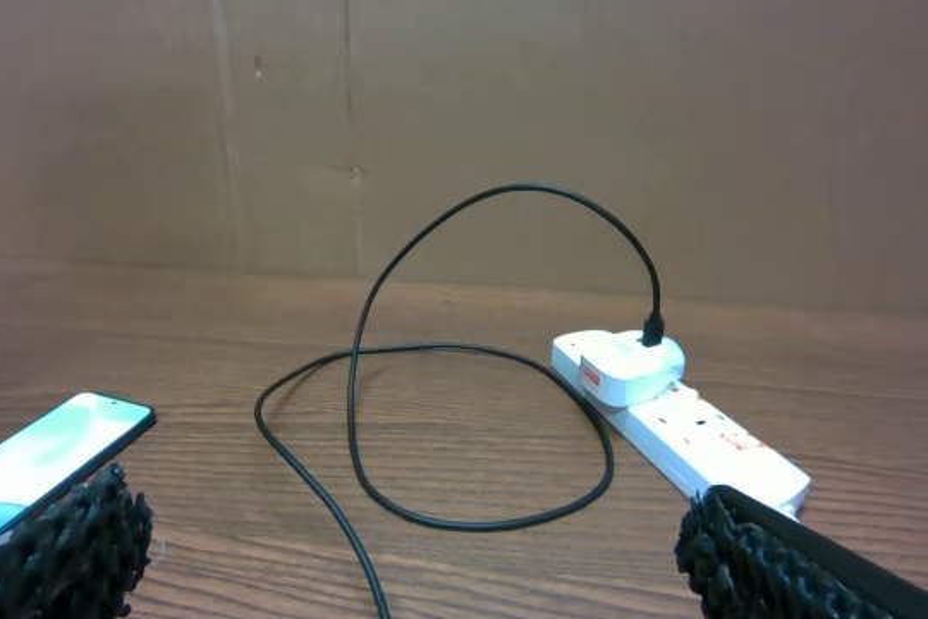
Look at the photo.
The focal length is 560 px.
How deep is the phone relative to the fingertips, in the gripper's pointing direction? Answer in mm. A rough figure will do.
199 mm

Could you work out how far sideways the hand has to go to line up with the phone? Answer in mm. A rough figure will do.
256 mm to the left

